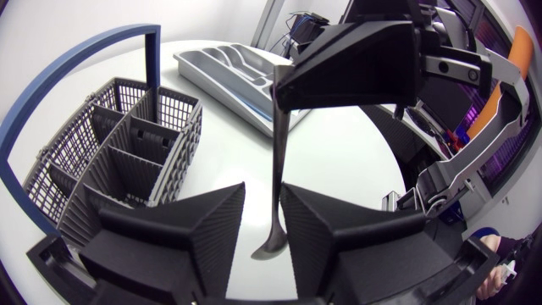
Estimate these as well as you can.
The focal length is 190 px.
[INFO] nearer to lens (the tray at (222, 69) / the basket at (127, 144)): the basket
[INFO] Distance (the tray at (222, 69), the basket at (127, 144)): 13.7 inches
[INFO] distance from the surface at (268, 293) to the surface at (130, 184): 8.8 inches
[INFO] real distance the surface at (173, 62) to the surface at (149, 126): 16.5 inches
